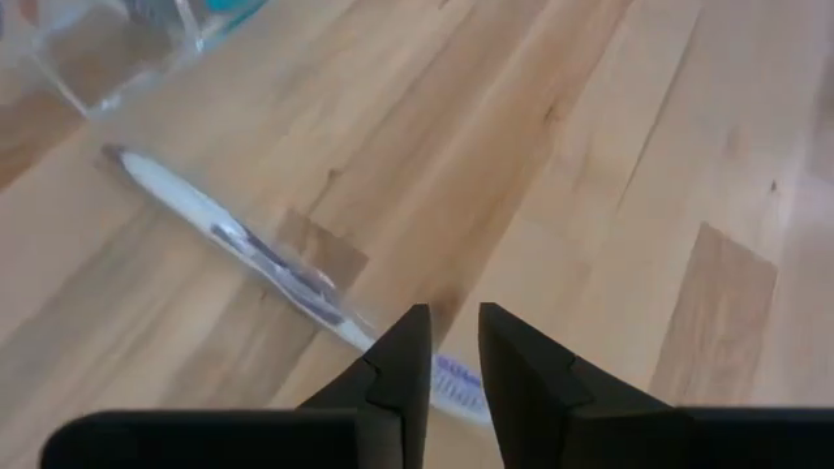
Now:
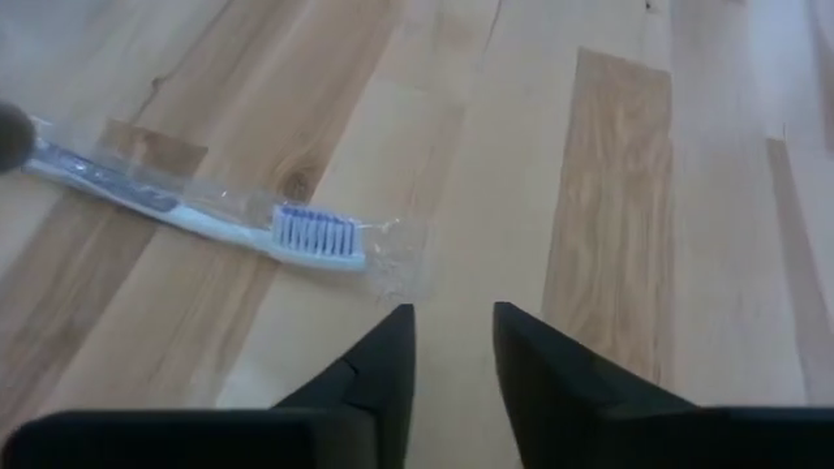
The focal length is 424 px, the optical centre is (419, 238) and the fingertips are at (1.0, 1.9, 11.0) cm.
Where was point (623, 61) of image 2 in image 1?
[737, 246]
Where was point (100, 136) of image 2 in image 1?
[280, 222]
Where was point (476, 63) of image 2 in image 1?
[609, 221]
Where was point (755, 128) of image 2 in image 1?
out of view
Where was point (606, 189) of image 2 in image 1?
[695, 379]
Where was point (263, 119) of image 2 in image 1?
[419, 237]
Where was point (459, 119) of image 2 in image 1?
[584, 277]
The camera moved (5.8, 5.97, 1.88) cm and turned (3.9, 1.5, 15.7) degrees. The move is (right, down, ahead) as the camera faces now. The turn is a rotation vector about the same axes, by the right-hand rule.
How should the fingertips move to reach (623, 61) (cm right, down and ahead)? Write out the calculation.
Same point in image 1: (737, 246)
Lens distortion: small
Without the rotation = (737, 246) rotated by (-3.9, -1.5, -15.7) degrees = (714, 191)
Parallax in y = 191 − 61 = 130 px
Pixels from centre = 191 − 238 = -47 px
Depth = (focal length × move down − pixels from centre × move ahead) / parallax = (424 × 5.97 − (-47) × 1.88) / 130 = (2531.28 − (-88.36)) / 130 = 2619.64 / 130 = 20.2 cm
Right of the camera = (x − centre x) × depth / focal length = (623 − 419) × 20.2 / 424 = 9.7 cm
Down from the camera = (y − centre y) × depth / focal length = (61 − 238) × 20.2 / 424 = -8.4 cm
Offset = (right, down, depth) − fingertips = (9.7, -8.4, 20.2) − (1.0, 1.9, 11.0) = (8.7, -10.3, 9.2) cm
Between the fingers? no
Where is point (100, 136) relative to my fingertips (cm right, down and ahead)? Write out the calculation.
Same point in image 1: (280, 222)
Lens distortion: small
Without the rotation = (280, 222) rotated by (-3.9, -1.5, -15.7) degrees = (272, 291)
Parallax in x = 272 − 100 = 172 px
Pixels from centre = 272 − 419 = -147 px
Depth = (focal length × move right − pixels from centre × move ahead) / parallax = (424 × 5.8 − (-147) × 1.88) / 172 = (2459.2 − (-276.36)) / 172 = 2735.56 / 172 = 15.9 cm
Right of the camera ≈ -12.1 cm
Down from the camera ≈ -3.9 cm
Offset = (right, down, depth) − fingertips = (-12.1, -3.9, 15.9) − (1.0, 1.9, 11.0) = (-13.1, -5.8, 4.9) cm
Between the fingers? no
